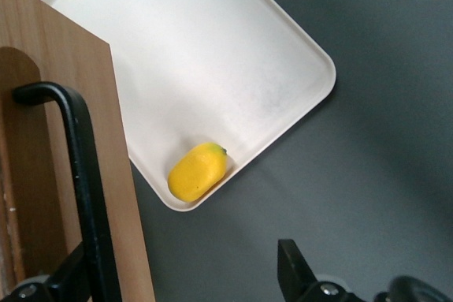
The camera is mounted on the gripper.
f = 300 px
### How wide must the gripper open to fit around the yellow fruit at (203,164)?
Around 4.8 cm, I'd say.

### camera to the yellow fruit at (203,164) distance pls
Maybe 34.7 cm.

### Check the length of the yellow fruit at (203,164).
Maybe 8.0 cm.

